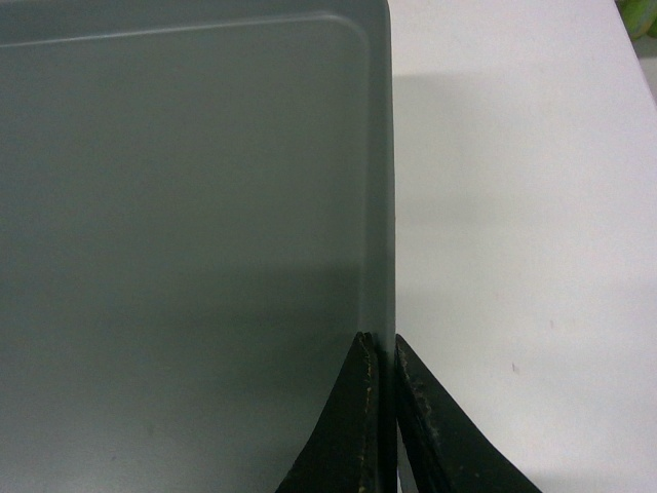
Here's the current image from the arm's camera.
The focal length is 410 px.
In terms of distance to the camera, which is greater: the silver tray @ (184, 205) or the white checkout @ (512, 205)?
The white checkout.
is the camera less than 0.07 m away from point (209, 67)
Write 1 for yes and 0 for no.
0
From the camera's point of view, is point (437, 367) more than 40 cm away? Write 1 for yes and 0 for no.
0
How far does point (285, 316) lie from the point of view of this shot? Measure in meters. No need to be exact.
Roughly 0.11 m.
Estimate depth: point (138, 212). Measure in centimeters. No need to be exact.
Roughly 13 cm.
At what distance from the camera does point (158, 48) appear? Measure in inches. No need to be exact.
Roughly 7 in.
